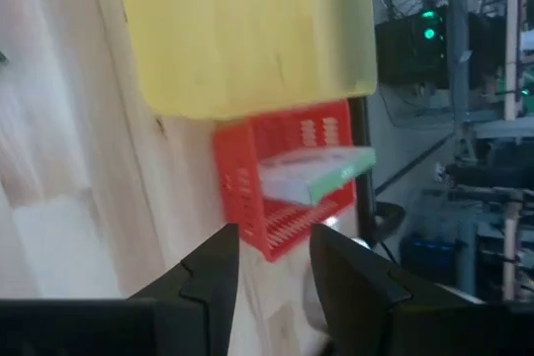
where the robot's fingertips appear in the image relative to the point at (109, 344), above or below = above
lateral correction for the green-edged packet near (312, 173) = right
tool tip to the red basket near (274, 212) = 21 centimetres
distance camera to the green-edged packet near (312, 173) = 24 centimetres
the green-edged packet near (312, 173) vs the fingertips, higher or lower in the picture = higher
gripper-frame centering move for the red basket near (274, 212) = right: 2 centimetres, down: 8 centimetres
